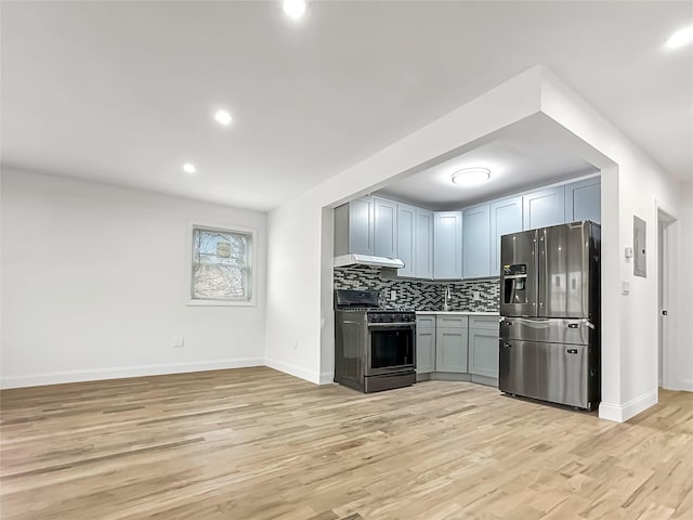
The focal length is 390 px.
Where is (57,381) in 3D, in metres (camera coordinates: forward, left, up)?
(4.63, 3.44, -1.45)

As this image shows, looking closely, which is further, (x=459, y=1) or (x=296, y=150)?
(x=296, y=150)

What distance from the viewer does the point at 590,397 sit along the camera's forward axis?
3.51 metres

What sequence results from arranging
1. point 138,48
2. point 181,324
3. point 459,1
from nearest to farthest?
point 459,1 < point 138,48 < point 181,324

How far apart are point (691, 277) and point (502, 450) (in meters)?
3.82

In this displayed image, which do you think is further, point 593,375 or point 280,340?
point 280,340

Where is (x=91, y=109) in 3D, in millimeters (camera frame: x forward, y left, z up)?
(3158, 2074, 1220)

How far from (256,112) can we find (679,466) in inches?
149

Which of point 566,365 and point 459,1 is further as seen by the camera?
point 566,365

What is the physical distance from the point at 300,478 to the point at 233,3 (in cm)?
257

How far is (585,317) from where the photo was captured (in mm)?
3568

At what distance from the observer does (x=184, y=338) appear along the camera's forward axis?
5.53 meters

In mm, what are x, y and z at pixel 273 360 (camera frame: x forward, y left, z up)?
(5914, 1113, -1526)

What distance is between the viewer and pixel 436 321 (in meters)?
5.14

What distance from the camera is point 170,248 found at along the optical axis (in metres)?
5.54

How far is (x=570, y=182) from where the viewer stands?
4383mm

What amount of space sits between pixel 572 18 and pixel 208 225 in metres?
5.11

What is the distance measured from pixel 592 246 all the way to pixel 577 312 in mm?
654

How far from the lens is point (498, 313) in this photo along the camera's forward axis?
482 centimetres

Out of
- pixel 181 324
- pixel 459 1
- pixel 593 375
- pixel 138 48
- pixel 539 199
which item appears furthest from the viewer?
pixel 181 324

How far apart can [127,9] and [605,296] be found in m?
3.99

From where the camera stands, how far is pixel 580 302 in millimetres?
3598

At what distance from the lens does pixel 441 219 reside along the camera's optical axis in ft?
18.7
